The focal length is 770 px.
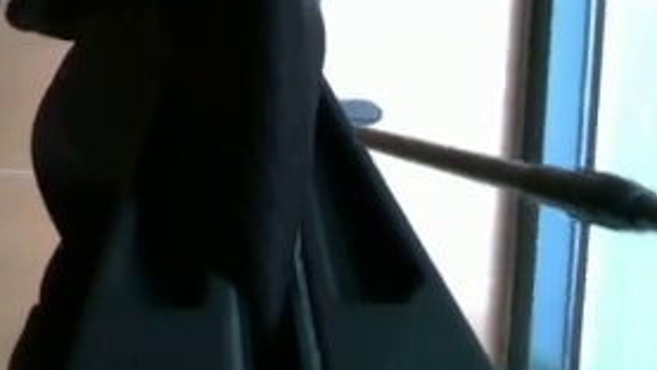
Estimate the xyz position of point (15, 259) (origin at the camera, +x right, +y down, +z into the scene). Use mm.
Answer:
(-475, 118, 1109)

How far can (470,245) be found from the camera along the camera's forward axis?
1.416 metres

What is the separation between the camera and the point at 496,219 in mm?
1423

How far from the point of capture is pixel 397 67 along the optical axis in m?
1.244

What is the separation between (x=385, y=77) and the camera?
1.243 meters

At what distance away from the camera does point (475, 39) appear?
4.117 ft

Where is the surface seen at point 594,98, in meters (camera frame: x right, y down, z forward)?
(0.400, -0.138, 1.279)

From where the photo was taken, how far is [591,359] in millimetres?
1411

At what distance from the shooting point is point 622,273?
133.2 centimetres

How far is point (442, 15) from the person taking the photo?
1241mm

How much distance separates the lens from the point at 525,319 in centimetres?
142.1
